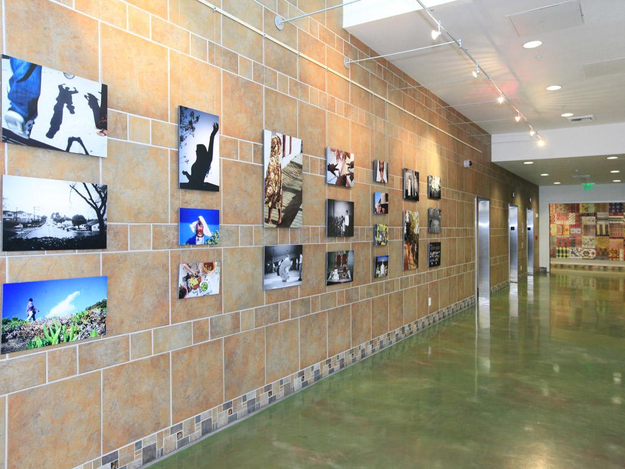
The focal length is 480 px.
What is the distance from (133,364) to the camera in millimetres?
3356

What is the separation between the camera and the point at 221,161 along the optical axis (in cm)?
406

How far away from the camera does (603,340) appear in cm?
735

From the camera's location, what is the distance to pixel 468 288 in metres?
10.5

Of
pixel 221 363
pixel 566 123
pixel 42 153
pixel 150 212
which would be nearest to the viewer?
pixel 42 153

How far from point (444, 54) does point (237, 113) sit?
3.82 metres

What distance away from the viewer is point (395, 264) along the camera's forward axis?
7.12 metres

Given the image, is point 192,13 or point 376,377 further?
point 376,377

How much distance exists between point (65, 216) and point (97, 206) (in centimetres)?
22

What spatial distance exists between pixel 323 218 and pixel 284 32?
1992mm

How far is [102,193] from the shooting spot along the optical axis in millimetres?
3123

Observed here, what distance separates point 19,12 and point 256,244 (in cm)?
247

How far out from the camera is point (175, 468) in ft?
11.1

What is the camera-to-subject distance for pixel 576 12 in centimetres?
522

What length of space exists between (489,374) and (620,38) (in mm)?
4595

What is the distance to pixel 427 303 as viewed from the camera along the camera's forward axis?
8.33m

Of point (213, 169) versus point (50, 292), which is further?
point (213, 169)

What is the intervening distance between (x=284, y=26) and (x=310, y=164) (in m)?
1.41

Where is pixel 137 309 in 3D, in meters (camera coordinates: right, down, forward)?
(-1.23, 0.53, 3.39)

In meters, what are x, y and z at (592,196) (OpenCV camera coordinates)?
(11.42, -1.54, 19.31)

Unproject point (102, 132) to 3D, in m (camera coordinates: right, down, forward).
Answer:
(-1.36, -0.66, 3.11)

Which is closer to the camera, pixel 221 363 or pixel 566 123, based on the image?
pixel 221 363

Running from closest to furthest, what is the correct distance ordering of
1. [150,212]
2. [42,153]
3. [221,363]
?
[42,153]
[150,212]
[221,363]
